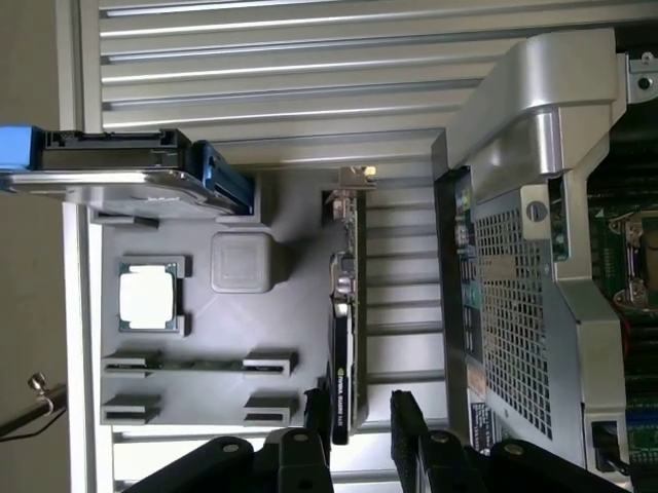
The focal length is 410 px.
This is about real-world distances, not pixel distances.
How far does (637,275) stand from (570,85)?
0.214 meters

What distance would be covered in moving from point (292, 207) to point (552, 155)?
0.203 metres

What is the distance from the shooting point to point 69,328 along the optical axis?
0.333m

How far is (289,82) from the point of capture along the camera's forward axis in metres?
0.337

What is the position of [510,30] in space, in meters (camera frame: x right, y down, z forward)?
(0.151, -0.183, 0.331)

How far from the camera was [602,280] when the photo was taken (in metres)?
0.305

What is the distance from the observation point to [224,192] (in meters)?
0.241

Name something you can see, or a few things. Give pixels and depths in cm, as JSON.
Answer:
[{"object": "gpu", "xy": [345, 329], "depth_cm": 24.9}]

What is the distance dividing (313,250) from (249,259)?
0.466 ft

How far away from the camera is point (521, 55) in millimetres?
166

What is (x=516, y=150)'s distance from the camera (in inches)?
7.63

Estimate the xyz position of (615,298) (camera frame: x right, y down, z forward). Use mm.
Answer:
(219, 36, 305)

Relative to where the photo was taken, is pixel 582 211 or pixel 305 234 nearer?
pixel 582 211

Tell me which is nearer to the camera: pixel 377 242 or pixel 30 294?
pixel 377 242

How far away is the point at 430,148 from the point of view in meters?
0.330

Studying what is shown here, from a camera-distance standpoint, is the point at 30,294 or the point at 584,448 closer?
the point at 584,448

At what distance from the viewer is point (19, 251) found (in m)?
1.266

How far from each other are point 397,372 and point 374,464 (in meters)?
0.077
